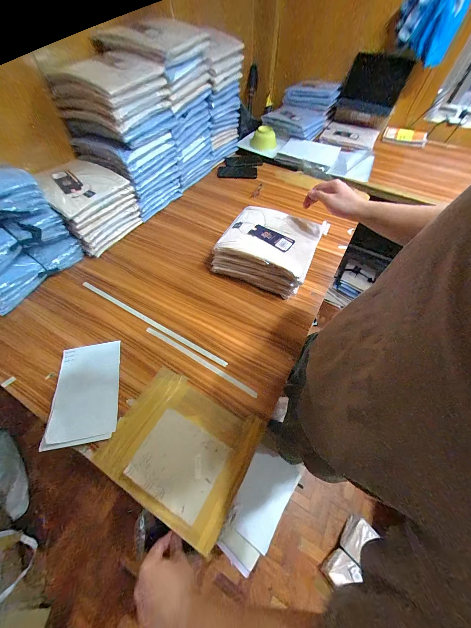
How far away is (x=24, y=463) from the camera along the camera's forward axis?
3.466ft

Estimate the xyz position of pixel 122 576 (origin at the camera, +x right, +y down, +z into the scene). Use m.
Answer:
(-0.473, 1.096, 0.929)

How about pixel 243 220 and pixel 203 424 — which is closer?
pixel 203 424

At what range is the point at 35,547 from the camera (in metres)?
0.886

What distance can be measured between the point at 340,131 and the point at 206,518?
161.8 centimetres

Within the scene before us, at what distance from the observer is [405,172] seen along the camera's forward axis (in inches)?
46.95

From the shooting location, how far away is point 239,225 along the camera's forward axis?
64.2 cm

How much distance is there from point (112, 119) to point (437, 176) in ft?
4.896

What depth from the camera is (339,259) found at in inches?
28.61

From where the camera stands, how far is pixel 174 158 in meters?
0.802

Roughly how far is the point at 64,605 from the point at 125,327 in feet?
3.879

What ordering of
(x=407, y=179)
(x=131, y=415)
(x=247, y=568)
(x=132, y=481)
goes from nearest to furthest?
1. (x=132, y=481)
2. (x=131, y=415)
3. (x=247, y=568)
4. (x=407, y=179)

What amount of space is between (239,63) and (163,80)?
0.459 meters

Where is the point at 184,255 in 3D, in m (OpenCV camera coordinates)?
(-0.161, -0.185, 0.709)

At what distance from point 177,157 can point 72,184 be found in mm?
374

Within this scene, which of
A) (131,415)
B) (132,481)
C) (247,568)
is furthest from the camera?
(247,568)

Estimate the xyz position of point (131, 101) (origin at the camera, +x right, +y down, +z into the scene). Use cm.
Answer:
(-28.6, -58.1, 61.0)

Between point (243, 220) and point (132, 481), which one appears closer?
point (132, 481)

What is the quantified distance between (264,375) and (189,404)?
0.181 metres

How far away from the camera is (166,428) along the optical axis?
1.499ft

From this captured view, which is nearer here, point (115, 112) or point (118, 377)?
point (118, 377)

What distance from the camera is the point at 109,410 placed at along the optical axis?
0.475 meters

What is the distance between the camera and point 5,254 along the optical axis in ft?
1.709
